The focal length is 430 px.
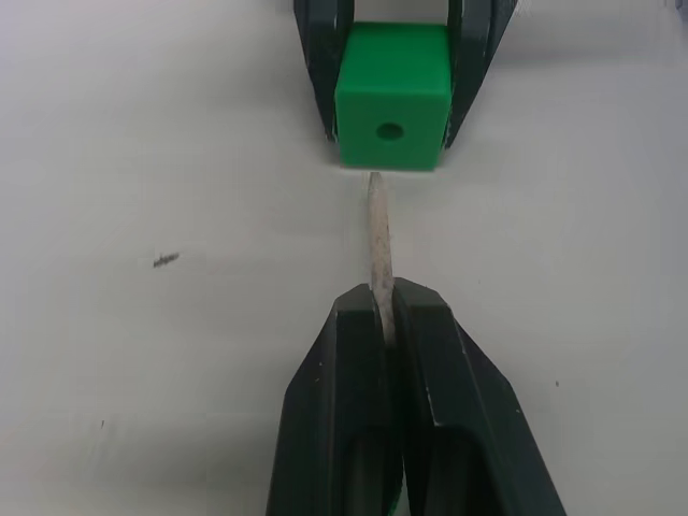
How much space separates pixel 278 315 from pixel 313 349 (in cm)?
3.5

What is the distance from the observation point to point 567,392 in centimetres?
9.4

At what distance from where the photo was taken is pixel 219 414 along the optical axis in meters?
0.098

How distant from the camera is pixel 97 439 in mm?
99

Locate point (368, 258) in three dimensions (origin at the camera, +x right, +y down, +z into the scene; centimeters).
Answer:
(0.6, 0.0, 11.2)

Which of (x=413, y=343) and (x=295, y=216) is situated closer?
(x=413, y=343)

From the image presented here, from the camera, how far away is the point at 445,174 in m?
0.123

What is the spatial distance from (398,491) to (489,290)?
0.057 metres

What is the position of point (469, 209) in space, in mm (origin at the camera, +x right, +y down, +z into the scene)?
(34, -13, 117)

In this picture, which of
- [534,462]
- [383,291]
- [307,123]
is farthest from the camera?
[307,123]

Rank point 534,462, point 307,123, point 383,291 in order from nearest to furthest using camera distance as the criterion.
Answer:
point 534,462
point 383,291
point 307,123

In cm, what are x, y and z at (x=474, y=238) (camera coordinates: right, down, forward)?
(3.5, -0.5, 11.3)

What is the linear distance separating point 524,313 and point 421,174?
0.158 ft

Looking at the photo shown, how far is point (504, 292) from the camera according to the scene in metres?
0.106

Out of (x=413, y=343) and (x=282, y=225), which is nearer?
(x=413, y=343)

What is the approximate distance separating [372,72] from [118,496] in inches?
4.54

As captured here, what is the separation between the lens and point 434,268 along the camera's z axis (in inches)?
4.32

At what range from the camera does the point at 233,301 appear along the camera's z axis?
111 millimetres

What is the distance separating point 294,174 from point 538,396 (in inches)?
3.45

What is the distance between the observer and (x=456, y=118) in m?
0.115

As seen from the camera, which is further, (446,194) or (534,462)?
(446,194)

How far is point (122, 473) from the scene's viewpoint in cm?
9.5

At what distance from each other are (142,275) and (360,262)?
0.201ft
